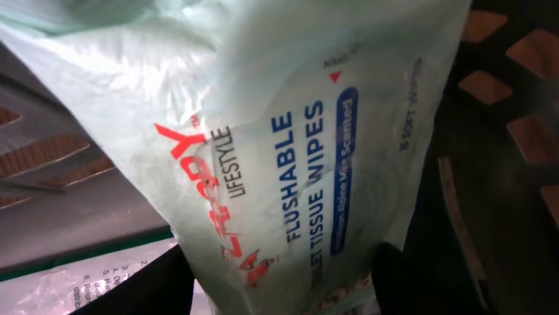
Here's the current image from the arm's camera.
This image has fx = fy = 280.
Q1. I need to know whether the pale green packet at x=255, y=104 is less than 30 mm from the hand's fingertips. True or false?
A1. false

